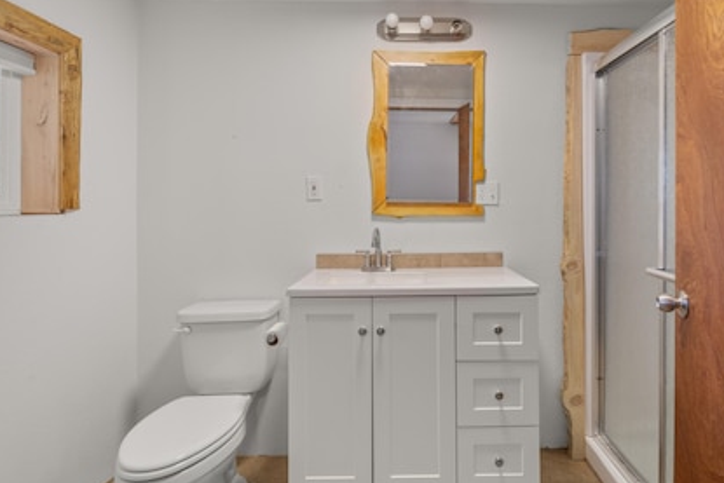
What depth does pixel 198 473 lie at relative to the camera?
146cm

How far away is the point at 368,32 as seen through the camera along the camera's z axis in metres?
1.91

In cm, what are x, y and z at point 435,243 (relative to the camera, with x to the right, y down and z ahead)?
(35, 0, 201)

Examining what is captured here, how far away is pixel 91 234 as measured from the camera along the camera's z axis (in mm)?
1842

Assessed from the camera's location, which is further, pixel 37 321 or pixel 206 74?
pixel 206 74

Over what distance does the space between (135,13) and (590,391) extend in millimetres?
2661

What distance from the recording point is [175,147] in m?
2.07

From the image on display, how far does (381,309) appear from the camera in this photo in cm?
156

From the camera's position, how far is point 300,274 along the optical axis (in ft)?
6.80

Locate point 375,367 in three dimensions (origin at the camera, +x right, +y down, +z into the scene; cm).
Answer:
(6, 43, 158)

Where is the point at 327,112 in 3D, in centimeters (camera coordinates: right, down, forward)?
(-15, -61, 198)

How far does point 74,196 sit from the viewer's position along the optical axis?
5.63ft

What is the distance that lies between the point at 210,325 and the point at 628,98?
6.22 feet

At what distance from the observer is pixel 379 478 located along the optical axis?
1.61 m

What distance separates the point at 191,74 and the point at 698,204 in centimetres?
203

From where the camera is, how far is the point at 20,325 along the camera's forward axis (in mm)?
1538

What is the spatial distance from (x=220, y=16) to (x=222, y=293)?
127cm

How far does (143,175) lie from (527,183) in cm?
177

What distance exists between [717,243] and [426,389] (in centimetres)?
107

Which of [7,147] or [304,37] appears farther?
[304,37]

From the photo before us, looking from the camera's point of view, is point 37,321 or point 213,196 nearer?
point 37,321
